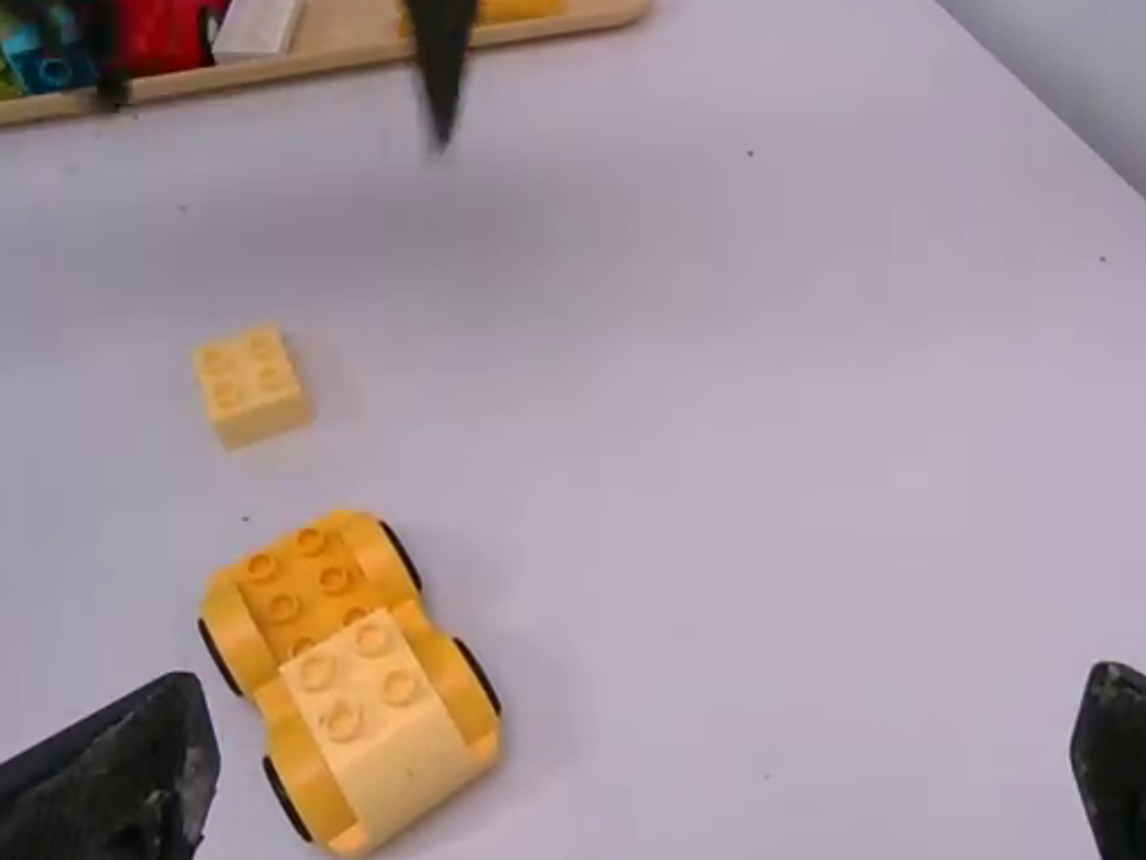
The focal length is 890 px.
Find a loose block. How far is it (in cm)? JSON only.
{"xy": [253, 387], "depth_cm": 31.2}
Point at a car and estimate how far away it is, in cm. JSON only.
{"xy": [350, 680], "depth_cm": 23.3}
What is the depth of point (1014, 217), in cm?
42.8
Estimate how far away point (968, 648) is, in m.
0.293
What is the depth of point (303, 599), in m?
0.266
